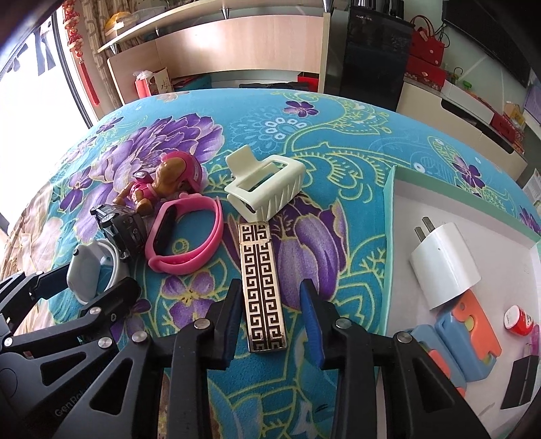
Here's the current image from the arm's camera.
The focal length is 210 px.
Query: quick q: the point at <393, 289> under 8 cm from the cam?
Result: no
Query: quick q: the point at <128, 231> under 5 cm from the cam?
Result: no
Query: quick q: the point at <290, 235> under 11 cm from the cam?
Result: no
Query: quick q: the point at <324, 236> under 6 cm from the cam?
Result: no
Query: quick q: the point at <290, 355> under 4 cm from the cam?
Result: no
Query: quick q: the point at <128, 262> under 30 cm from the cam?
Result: yes
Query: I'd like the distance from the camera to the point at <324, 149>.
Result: 18.6 cm
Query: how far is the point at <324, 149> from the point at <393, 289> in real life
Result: 14.1 cm
